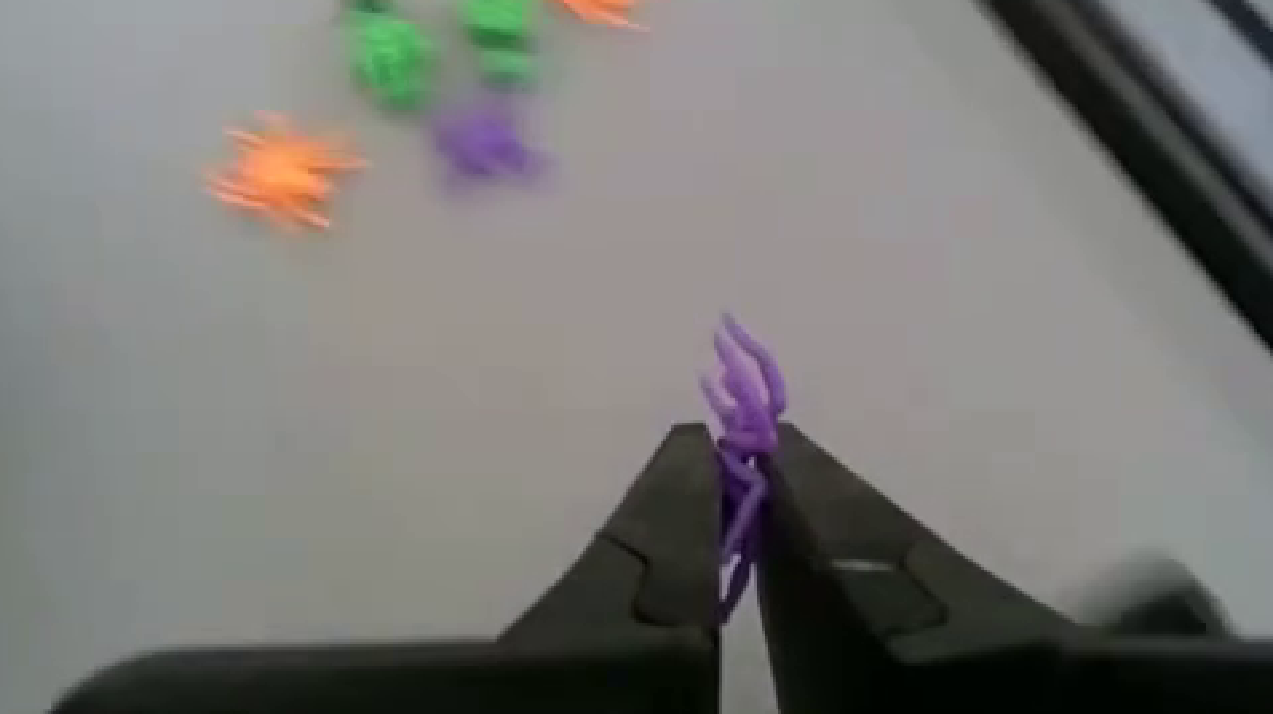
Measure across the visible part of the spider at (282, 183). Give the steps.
Real size: about 2.2 cm
Endpoints: (271, 214), (302, 134)
Size in the image = sqrt((302 - 271)^2 + (214 - 134)^2) = 86 px
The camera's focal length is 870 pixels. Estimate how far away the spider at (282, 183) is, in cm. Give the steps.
Depth = focal length * real size / size in the image = 870 * 2.2 / 86 = 22.3 cm
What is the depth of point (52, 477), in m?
0.182
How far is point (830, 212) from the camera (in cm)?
22.6
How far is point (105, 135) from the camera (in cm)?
20.8
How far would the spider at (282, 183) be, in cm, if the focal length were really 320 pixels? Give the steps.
Depth = focal length * real size / size in the image = 320 * 2.2 / 86 = 8.2 cm
